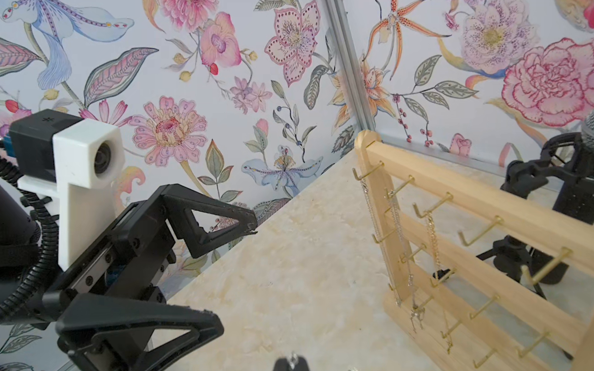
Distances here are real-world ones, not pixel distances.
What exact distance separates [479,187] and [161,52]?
597mm

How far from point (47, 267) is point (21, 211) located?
0.05 m

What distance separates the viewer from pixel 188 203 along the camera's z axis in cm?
23.8

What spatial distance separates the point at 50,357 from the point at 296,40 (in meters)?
0.87

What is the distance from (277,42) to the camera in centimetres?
71.9

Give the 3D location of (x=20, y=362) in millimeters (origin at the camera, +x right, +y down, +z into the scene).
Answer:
(-584, 349, 608)

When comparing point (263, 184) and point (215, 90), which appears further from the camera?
point (263, 184)

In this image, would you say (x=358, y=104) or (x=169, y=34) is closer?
(x=169, y=34)

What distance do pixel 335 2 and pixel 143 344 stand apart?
30.39 inches

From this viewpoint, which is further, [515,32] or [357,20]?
[357,20]

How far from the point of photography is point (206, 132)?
0.69 m

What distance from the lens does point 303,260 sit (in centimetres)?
62.3

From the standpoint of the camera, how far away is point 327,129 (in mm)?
862

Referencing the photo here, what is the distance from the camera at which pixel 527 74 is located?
0.50 m

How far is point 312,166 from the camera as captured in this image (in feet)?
2.87

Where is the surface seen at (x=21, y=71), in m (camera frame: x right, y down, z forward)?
(-0.453, -0.173, 0.500)

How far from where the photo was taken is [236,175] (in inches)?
29.78

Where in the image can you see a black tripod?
(511,258)
